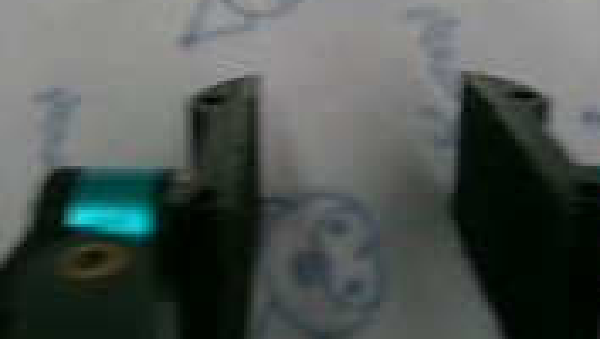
| lens-to-point at (432, 272) distance (centimetres) | 11.9 |
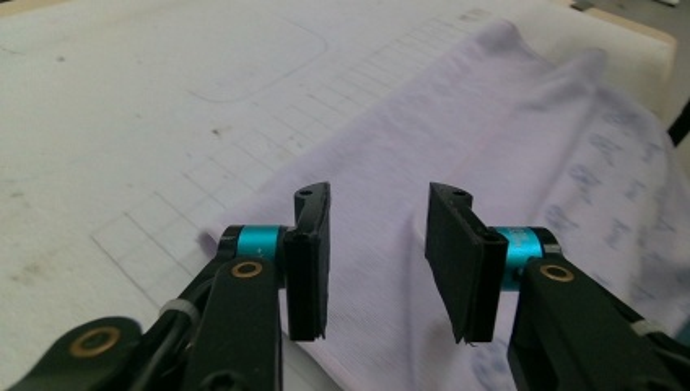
| lens-to-point at (225, 33) distance (centimetres) | 32.9 |
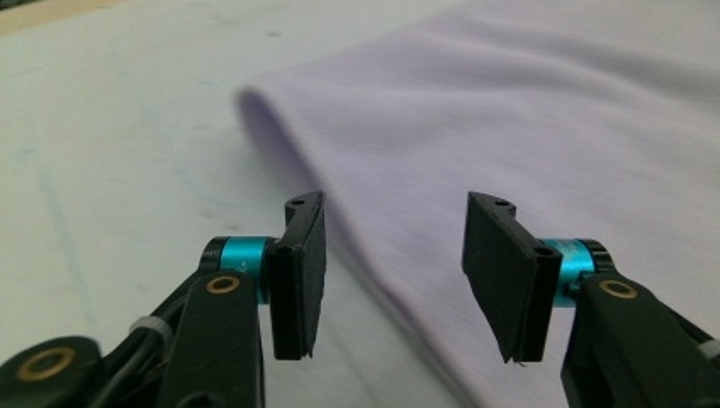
| lens-to-point at (99, 41) distance (centimetres) | 23.3 |
